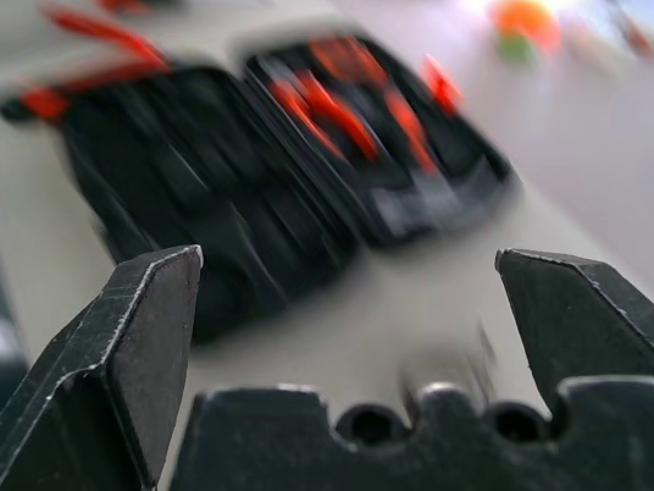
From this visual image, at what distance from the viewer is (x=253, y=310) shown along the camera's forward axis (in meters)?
0.280

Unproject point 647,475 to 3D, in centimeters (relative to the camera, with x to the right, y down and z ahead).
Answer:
(2.9, 2.1, 4.3)

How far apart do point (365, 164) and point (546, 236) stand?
131 millimetres

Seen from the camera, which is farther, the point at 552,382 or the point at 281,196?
the point at 281,196

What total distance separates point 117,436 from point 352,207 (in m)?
0.266

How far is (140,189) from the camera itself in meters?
0.325

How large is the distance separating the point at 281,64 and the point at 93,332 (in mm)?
381

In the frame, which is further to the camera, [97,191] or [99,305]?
[97,191]

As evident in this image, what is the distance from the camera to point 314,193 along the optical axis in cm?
32.3

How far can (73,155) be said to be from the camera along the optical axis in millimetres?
337

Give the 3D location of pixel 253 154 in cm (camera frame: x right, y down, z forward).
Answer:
(-5.2, -6.5, 34.4)

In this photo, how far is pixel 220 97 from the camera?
37.9 centimetres

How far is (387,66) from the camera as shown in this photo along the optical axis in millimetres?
424

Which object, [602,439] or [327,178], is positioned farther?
[327,178]

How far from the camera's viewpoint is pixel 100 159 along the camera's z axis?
0.335m

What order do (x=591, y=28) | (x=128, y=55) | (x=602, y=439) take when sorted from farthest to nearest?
(x=591, y=28) → (x=128, y=55) → (x=602, y=439)

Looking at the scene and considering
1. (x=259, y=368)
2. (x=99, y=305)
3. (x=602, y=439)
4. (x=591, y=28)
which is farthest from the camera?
(x=591, y=28)

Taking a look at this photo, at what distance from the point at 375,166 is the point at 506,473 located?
309 mm

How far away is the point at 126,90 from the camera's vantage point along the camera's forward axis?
1.230 ft

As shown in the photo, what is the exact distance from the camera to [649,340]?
6.2cm

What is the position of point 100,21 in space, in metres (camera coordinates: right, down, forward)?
(-0.212, -0.210, 0.449)

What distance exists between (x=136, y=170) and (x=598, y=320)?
32.2 cm
